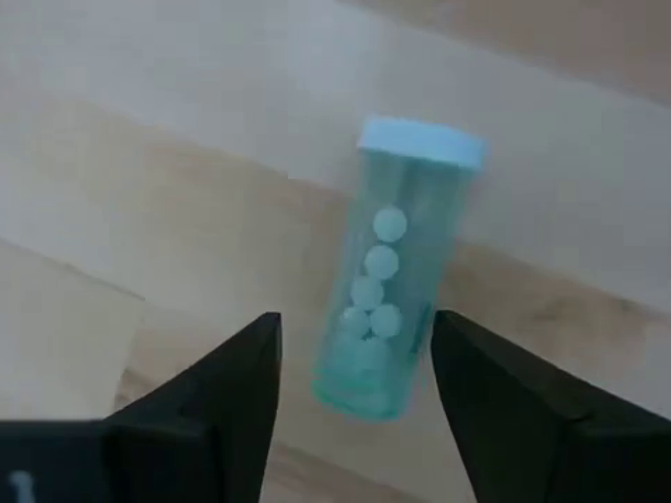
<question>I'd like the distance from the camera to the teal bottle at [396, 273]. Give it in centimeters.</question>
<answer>11.2cm</answer>
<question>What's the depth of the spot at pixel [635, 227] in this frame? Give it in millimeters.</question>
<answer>108mm</answer>
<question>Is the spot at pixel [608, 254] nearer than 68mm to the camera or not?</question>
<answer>No</answer>
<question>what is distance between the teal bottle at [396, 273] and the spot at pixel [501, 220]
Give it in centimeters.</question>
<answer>2.8cm</answer>
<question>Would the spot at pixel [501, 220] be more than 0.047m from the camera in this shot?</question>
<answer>Yes</answer>
